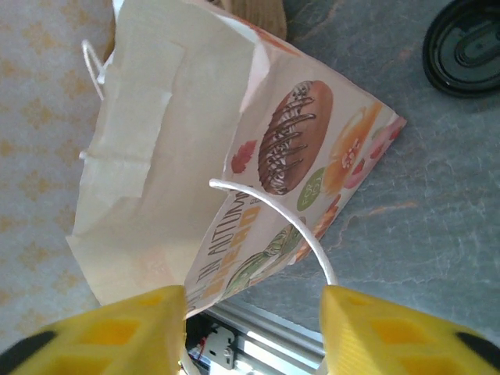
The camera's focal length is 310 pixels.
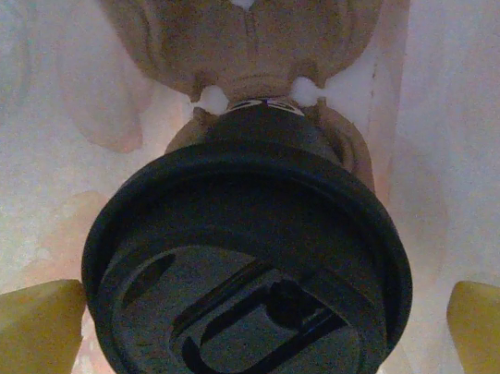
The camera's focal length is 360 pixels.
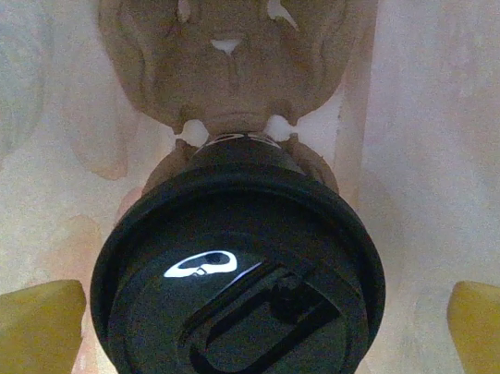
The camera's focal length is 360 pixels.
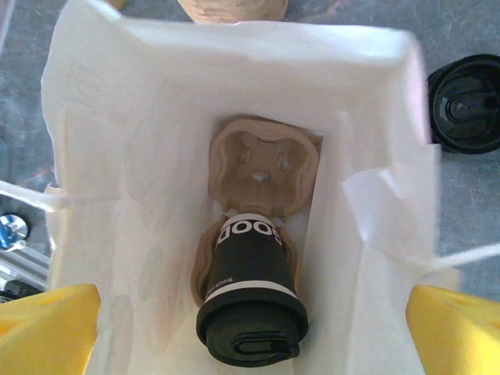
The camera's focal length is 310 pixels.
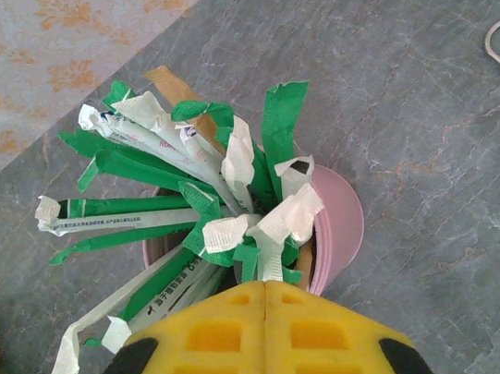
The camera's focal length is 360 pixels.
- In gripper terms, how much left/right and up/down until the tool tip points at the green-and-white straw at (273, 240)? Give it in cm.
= right 0.1 / up 0.3
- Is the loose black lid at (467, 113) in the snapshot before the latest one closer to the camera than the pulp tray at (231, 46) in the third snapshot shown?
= No
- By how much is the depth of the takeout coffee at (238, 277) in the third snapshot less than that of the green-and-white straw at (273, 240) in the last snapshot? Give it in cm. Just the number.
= 3.3
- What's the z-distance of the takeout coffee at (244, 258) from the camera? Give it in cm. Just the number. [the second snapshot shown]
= 7.2
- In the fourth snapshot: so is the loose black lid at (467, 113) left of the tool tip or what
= No
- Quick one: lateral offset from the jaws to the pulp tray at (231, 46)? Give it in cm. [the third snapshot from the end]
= left 1.4
